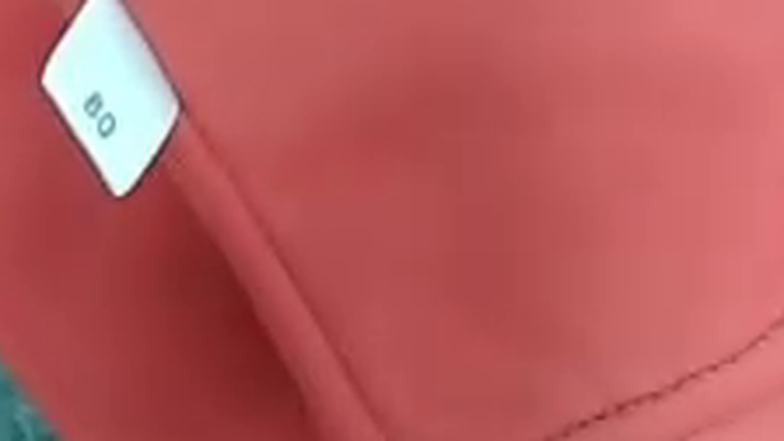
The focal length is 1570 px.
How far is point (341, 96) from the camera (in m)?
0.16
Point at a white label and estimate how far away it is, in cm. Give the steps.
Pixel: (106, 85)
Edges: (69, 24), (156, 156)
Size in pixels = √((156 − 69)² + (156 − 24)²) = 158 px
Actual size ≈ 1.5 cm
Distance from the camera = focal length × actual size ÷ size in pixels = 1570 × 1.5 ÷ 158 = 14.9 cm
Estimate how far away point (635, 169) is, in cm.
16.0
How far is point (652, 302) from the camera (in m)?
0.16
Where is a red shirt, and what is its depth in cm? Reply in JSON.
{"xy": [705, 8], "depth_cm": 15.9}
